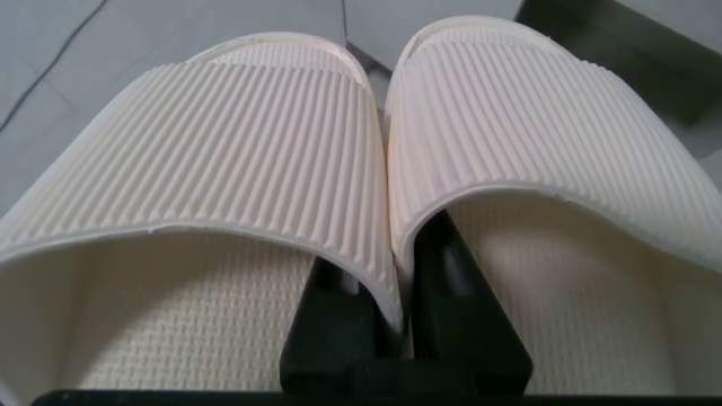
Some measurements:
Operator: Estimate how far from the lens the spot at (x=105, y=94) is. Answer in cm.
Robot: 86.0 centimeters
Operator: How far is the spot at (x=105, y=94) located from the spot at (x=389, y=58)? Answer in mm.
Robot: 688 millimeters
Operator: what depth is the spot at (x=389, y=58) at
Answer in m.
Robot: 0.633 meters
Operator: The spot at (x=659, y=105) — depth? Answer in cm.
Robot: 60.3 centimeters
